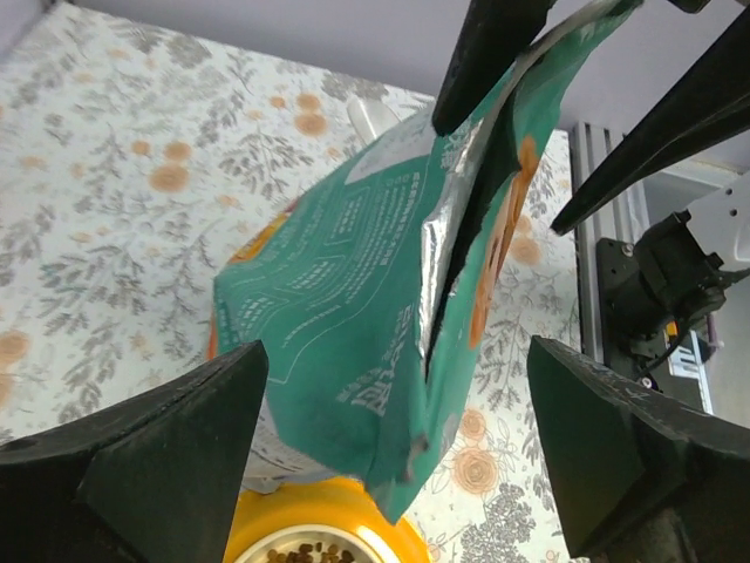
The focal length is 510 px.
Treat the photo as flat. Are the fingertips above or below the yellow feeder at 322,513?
Above.

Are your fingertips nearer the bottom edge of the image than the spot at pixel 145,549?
No.

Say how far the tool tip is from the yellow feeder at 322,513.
Approx. 0.268 m.

